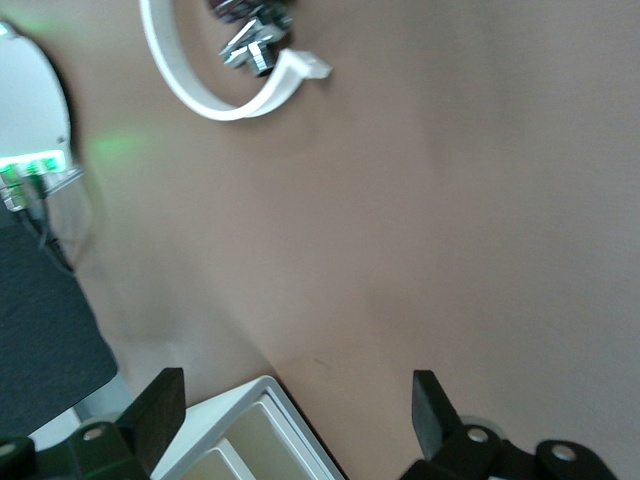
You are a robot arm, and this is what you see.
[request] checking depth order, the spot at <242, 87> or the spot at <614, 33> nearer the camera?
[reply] spot at <614, 33>
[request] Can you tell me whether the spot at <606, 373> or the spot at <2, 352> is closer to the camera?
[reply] spot at <606, 373>
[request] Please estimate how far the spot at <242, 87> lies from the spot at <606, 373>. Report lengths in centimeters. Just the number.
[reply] 33.1
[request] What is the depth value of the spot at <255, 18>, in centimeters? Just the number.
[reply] 26.9
